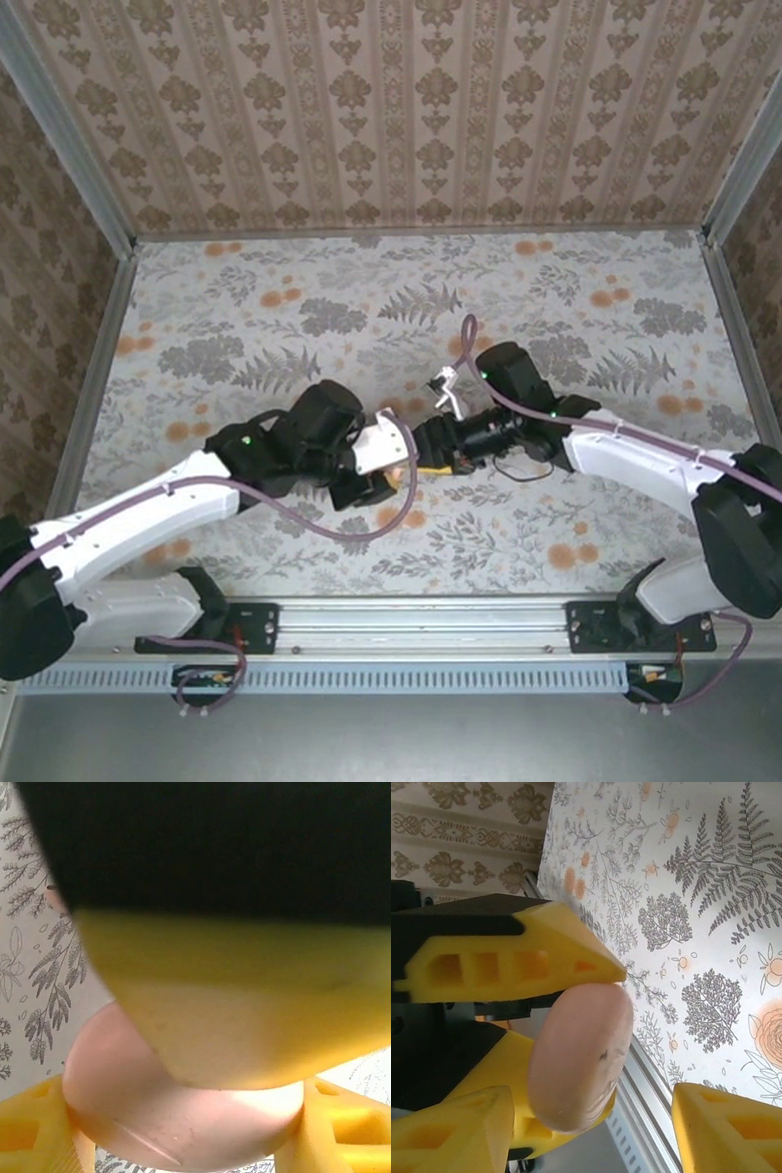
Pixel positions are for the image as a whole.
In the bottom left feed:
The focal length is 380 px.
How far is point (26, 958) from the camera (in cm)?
24.8
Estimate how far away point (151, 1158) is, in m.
0.069
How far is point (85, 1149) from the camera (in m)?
0.079
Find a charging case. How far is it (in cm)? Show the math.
Position in the image: (144, 1103)
Endpoints: (67, 1058), (275, 1149)
Size in the image = sqrt((275 - 67)^2 + (1149 - 1058)^2) = 227 px
True size: about 4.3 cm
Depth = focal length * true size / size in the image = 380 * 4.3 / 227 = 7.2 cm
